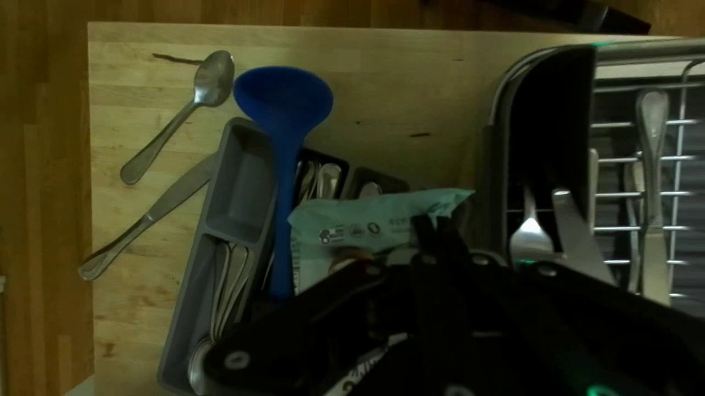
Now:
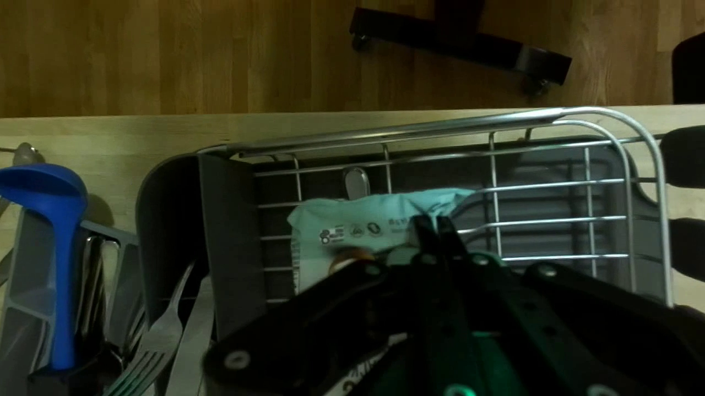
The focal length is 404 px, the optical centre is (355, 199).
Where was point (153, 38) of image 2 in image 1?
out of view
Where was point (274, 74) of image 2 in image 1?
[330, 21]
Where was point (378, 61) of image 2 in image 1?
[443, 15]
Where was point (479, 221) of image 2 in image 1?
out of view
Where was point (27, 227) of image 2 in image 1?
[229, 146]
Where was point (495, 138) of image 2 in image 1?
out of view
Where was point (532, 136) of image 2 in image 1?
out of view
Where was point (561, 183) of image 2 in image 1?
out of view
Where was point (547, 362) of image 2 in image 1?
on the gripper
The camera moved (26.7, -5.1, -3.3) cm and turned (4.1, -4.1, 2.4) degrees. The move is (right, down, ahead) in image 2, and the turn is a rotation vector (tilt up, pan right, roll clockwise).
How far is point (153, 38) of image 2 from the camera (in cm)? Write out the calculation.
Same point in image 1: out of view, so can't triangulate
Depth: about 146.8 cm
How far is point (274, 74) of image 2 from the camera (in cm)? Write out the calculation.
Same point in image 1: (330, 21)
Lens distortion: small
Without the rotation = (330, 21) rotated by (-4.1, 4.1, -2.4) degrees = (353, 55)
Disparity in x = 353 - 274 = 79 px
Pixels from centre = 353 - 355 = -2 px
Depth = (focal length * move right - pixels from centre * move ahead) / disparity = (404 * 26.7 - (-2) * (-3.3)) / 79 = (10786.8 - 6.6) / 79 = 10780.2 / 79 = 136.5 cm
